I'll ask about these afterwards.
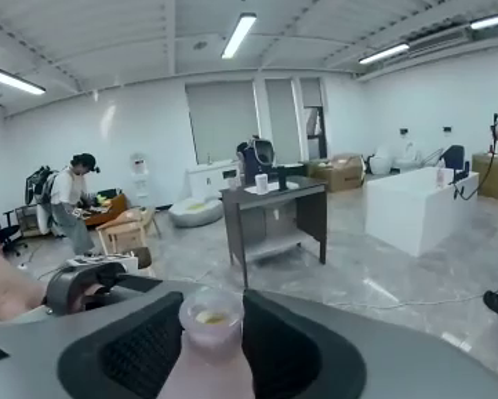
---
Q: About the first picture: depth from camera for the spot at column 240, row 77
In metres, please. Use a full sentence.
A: The range from the camera to the spot at column 240, row 77 is 4.26 meters.
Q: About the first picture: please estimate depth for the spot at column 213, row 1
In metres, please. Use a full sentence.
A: The camera depth at the spot at column 213, row 1 is 1.88 meters.
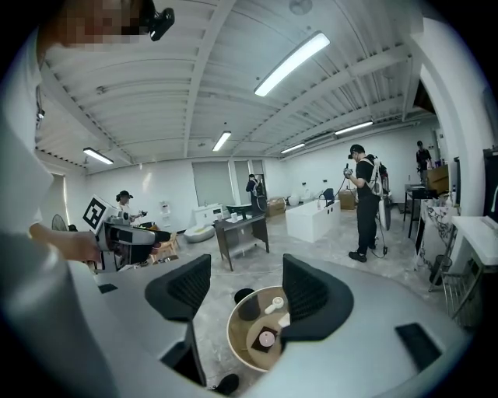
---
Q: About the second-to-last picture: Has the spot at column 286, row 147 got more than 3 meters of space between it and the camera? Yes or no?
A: yes
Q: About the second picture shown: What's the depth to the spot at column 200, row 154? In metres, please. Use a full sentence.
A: The distance from the camera to the spot at column 200, row 154 is 4.25 meters.
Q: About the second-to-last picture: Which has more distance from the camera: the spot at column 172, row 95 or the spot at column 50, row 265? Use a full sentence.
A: Comparing how far the spot at column 50, row 265 and the spot at column 172, row 95 are from the camera, the farther is the spot at column 172, row 95.
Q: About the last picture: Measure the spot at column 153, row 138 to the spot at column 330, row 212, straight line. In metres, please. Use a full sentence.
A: In the real scene, the spot at column 153, row 138 and the spot at column 330, row 212 are separated by 4.78 meters, point to point.
